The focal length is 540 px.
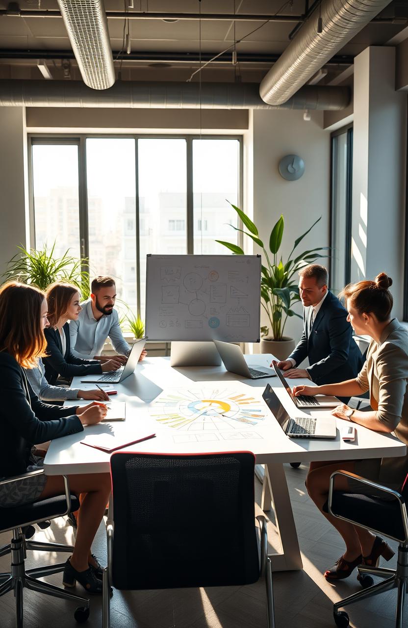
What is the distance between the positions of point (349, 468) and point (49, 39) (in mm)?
4784

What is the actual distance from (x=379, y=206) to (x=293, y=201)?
1.41 meters

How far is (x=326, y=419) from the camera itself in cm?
231

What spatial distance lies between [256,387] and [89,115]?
4.43 meters

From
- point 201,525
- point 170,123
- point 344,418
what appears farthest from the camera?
point 170,123

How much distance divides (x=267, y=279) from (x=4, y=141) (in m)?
3.22

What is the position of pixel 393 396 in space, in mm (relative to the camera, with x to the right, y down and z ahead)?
(745, 325, 2135)

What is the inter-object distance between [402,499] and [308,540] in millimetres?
1090

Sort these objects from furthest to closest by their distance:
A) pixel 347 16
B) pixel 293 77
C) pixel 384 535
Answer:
pixel 293 77, pixel 347 16, pixel 384 535

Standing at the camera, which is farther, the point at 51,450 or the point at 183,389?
the point at 183,389

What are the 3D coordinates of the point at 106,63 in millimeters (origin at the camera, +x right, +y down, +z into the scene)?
(-784, -2020, 4375)

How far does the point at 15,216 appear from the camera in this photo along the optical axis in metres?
6.02

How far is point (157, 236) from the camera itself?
264 inches

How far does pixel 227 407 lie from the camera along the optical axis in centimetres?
253

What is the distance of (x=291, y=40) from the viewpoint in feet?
16.7

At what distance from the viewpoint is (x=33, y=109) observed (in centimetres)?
606

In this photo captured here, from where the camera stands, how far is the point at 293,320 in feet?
20.9

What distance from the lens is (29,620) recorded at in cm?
220

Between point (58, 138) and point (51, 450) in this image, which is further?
point (58, 138)

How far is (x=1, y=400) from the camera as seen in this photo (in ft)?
6.62

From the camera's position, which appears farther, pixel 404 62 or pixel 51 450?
pixel 404 62

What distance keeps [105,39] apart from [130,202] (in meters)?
2.76

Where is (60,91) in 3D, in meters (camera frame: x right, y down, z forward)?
(-1.43, -2.20, 5.39)
